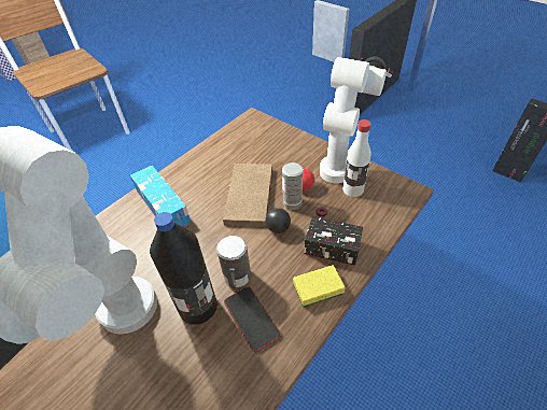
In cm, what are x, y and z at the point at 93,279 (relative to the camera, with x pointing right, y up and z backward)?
(-24.9, -10.3, -53.1)

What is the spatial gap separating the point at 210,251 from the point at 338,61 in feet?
1.866

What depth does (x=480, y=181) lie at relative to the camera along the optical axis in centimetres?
222.8

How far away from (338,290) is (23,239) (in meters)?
0.606

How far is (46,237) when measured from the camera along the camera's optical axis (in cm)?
52.1

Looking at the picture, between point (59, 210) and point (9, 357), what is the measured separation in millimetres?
218

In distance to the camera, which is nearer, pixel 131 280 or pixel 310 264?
pixel 131 280

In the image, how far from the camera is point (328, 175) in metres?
1.107

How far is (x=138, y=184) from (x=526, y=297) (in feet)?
5.695

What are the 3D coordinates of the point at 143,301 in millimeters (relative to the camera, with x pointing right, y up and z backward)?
(-287, -215, -848)

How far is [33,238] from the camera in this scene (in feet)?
1.686

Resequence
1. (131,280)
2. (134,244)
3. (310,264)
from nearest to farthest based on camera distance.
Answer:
1. (131,280)
2. (310,264)
3. (134,244)

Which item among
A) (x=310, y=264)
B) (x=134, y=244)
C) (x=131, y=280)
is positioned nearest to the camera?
(x=131, y=280)

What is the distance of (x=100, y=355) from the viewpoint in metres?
0.805

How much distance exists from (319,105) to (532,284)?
5.792 ft

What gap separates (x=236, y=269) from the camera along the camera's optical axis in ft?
2.764

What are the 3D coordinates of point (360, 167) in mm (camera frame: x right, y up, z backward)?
(229, 99, -1002)

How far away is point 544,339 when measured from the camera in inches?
62.17

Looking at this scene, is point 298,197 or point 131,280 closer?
point 131,280

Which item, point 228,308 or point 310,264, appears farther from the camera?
point 310,264

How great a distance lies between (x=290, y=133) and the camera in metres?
1.293

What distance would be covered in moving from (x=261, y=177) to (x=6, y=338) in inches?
28.93

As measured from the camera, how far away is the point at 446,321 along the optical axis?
1.654 metres
